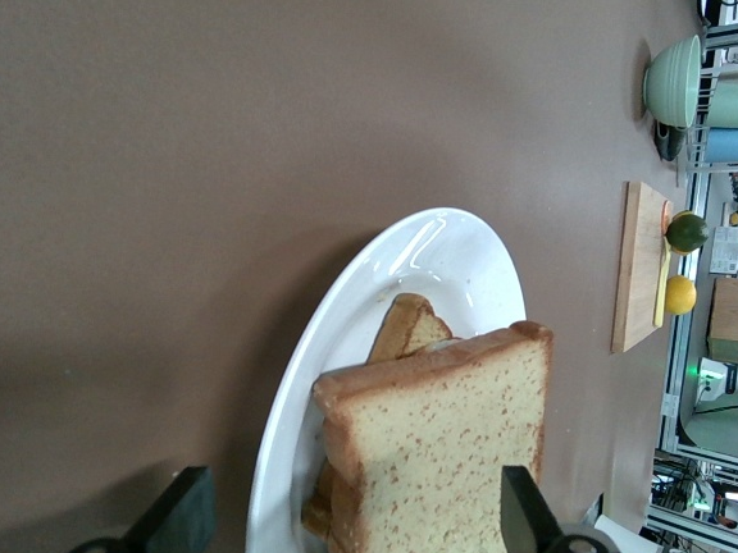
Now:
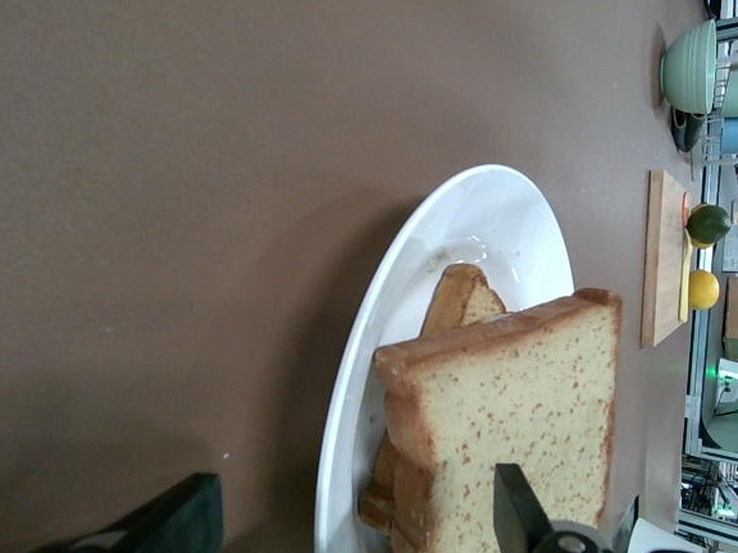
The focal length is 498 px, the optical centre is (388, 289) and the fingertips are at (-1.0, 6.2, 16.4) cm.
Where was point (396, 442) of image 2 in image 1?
[332, 462]
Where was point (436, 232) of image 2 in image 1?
[383, 268]
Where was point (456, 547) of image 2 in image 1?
out of view
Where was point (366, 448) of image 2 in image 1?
[312, 461]
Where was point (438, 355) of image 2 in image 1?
[369, 389]
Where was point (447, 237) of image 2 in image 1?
[396, 270]
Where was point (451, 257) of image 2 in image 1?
[402, 287]
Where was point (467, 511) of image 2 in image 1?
[394, 524]
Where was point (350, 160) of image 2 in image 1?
[307, 202]
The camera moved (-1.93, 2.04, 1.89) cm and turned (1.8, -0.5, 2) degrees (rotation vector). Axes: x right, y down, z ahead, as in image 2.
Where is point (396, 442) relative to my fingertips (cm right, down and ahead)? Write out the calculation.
In image 1: (332, 462)
Lens distortion: small
Without the rotation = (332, 462) rotated by (-1.8, 0.5, -2) degrees = (342, 481)
Parallax in x = 342 - 396 = -54 px
Pixels from centre = 342 - 388 = -46 px
Depth = (focal length × move right - pixels from centre × move ahead) / parallax = (498 × (-1.93) - (-46) × 1.89) / (-54) = (-961.14 - (-86.94)) / (-54) = -874.2 / (-54) = 16.2 cm
Right of the camera = (x - centre x) × depth / focal length = (396 - 388) × 16.2 / 498 = 0.3 cm
Down from the camera = (y - centre y) × depth / focal length = (442 - 289) × 16.2 / 498 = 5.0 cm
From the fingertips = (right, down, depth) - fingertips = (0.3, 5.0, 16.2) - (-1.0, 6.2, 16.4) = (1.3, -1.2, -0.2) cm
Would the fingertips close on that exact spot? maybe
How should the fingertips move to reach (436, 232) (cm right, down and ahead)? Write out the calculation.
In image 1: (383, 268)
Lens distortion: small
Without the rotation = (383, 268) rotated by (-1.8, 0.5, -2) degrees = (387, 284)
Parallax in y = 284 - 232 = 52 px
Pixels from centre = 284 - 289 = -5 px
Depth = (focal length × move down - pixels from centre × move ahead) / parallax = (498 × 2.04 - (-5) × 1.89) / 52 = (1015.92 - (-9.45)) / 52 = 1025.37 / 52 = 19.7 cm
Right of the camera = (x - centre x) × depth / focal length = (436 - 388) × 19.7 / 498 = 1.9 cm
Down from the camera = (y - centre y) × depth / focal length = (232 - 289) × 19.7 / 498 = -2.3 cm
From the fingertips = (right, down, depth) - fingertips = (1.9, -2.3, 19.7) - (-1.0, 6.2, 16.4) = (2.9, -8.5, 3.3) cm
Would the fingertips close on that exact spot? no
